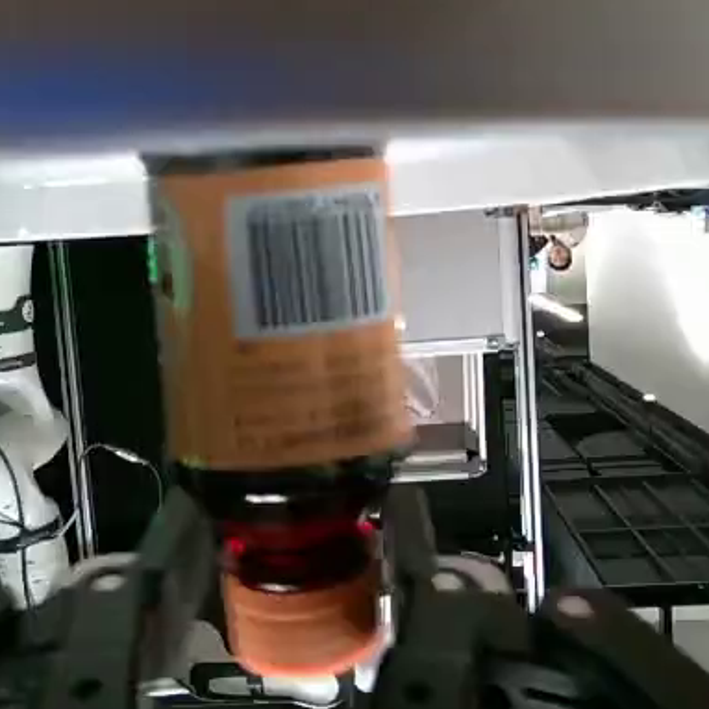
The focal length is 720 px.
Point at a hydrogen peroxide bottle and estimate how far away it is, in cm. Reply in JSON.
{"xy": [284, 384], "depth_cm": 11.4}
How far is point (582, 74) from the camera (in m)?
0.052
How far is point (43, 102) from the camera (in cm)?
4.7
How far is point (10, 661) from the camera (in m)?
0.097
